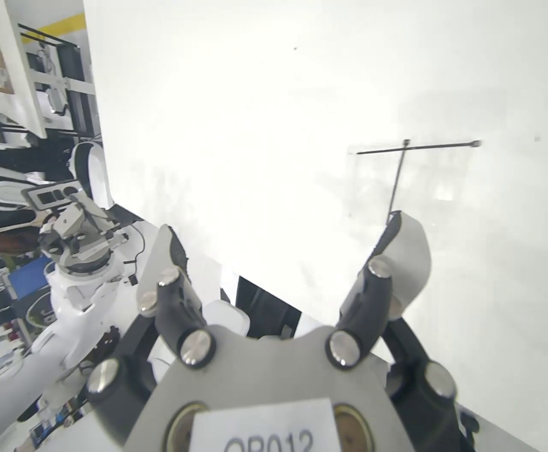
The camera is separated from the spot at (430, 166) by 19.0 cm.
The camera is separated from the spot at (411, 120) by 19.0 cm.
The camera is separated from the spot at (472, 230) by 18.6 cm.
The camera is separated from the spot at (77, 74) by 172.6 cm.
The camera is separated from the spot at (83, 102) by 176.1 cm.
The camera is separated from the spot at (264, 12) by 23.3 cm.
